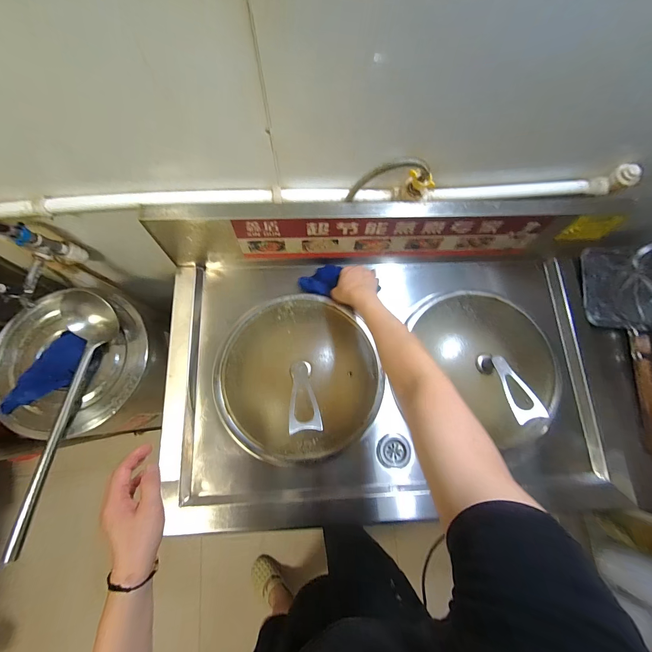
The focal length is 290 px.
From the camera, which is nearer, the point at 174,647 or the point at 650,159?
the point at 650,159

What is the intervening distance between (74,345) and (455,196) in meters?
0.826

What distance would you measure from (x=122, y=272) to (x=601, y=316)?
4.096 ft

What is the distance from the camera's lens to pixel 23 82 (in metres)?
0.499

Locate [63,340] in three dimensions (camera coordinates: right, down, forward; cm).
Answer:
(-55.8, 3.1, 61.8)

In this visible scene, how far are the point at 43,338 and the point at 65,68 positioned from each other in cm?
51.7

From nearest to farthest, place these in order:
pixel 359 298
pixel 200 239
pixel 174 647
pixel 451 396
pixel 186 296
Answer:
1. pixel 451 396
2. pixel 359 298
3. pixel 200 239
4. pixel 186 296
5. pixel 174 647

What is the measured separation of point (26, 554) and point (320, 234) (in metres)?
1.682

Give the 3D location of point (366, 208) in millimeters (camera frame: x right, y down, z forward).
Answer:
(72, -210, 519)

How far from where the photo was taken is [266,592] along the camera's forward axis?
40.39 inches

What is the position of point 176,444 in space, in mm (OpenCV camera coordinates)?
(-285, 225, 550)

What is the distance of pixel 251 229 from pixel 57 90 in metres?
0.430

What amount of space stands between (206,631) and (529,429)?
1329mm

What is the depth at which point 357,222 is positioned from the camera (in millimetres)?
529

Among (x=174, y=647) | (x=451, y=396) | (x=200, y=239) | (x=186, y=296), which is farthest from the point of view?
(x=174, y=647)

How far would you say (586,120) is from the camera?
1.811 feet

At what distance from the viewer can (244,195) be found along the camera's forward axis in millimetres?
527

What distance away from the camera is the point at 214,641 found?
40.76 inches

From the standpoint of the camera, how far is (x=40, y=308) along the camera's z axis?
2.115 ft

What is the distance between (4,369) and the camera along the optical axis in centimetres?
61.8

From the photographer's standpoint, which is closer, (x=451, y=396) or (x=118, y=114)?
(x=451, y=396)

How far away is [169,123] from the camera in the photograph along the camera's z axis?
0.630m
